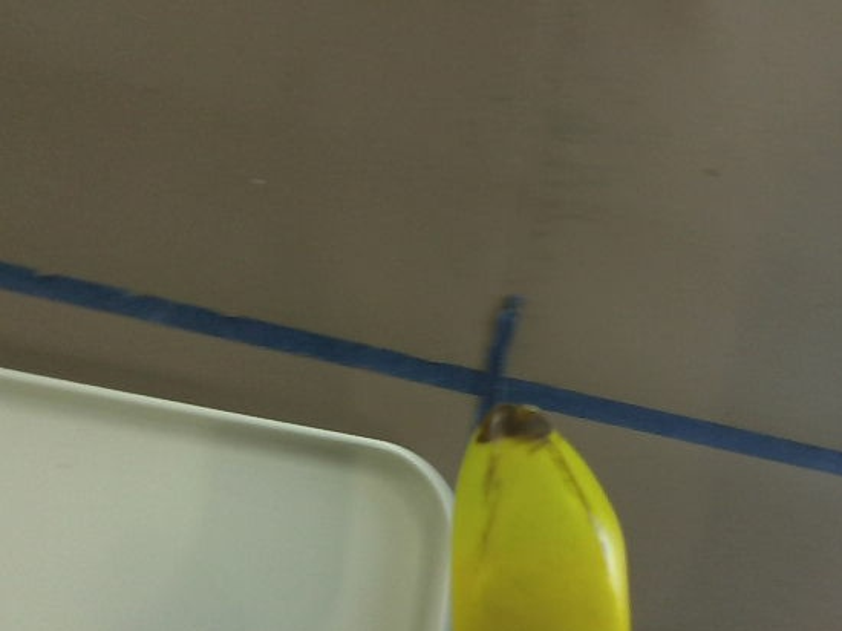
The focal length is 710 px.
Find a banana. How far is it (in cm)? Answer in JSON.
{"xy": [539, 552], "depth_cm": 13.9}
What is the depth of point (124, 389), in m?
0.263
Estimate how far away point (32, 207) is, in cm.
26.2
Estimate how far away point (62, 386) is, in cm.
25.3
